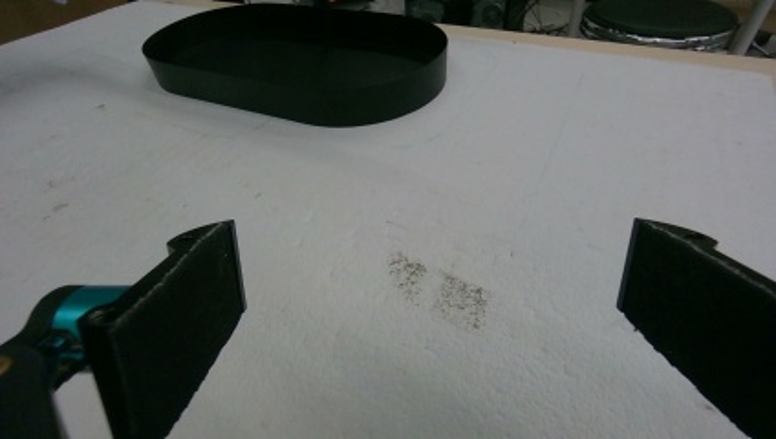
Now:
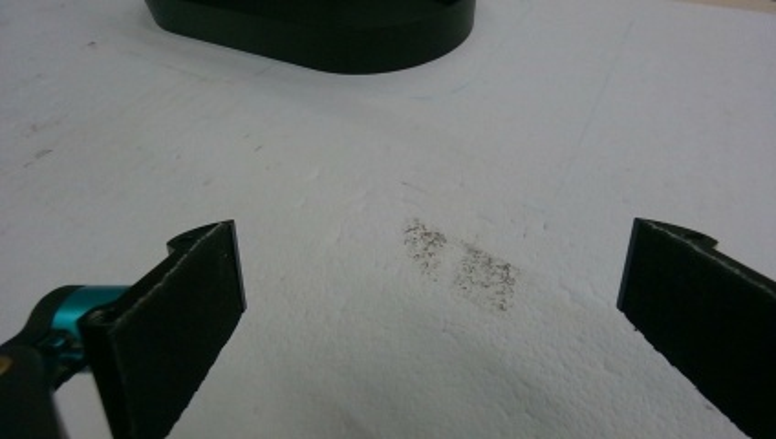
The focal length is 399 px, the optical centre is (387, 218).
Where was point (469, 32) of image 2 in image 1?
[442, 86]
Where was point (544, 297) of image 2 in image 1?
[512, 315]
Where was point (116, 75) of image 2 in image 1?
[124, 134]
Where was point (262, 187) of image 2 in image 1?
[262, 230]
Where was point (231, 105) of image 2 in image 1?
[231, 157]
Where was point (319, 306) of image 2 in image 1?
[316, 332]
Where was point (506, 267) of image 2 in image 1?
[478, 291]
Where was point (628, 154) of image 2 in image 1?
[582, 189]
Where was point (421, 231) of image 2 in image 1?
[404, 263]
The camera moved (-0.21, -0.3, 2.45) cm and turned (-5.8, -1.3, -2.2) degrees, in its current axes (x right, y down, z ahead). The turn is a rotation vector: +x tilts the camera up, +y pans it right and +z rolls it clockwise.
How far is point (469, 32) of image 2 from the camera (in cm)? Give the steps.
Match in image 1: (442, 86)
Lens distortion: small
Corrected for the turn = (442, 86) rotated by (5.8, 1.3, 2.2) degrees = (460, 41)
Parallax in x = 460 - 469 = -9 px, too small to triangulate
Depth by eye ~ 27.8 cm
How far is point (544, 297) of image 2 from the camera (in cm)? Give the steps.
Match in image 1: (512, 315)
Lens distortion: small
Corrected for the turn = (512, 315) rotated by (5.8, 1.3, 2.2) degrees = (516, 278)
Parallax in x = 516 - 544 = -28 px
Pixels from centre = 516 - 387 = 129 px
Depth = (focal length * move right - pixels from centre * move ahead) / parallax = (399 * (-0.21) - 129 * 2.45) / (-28) = (-83.79 - 316.05) / (-28) = -399.84 / (-28) = 14.3 cm
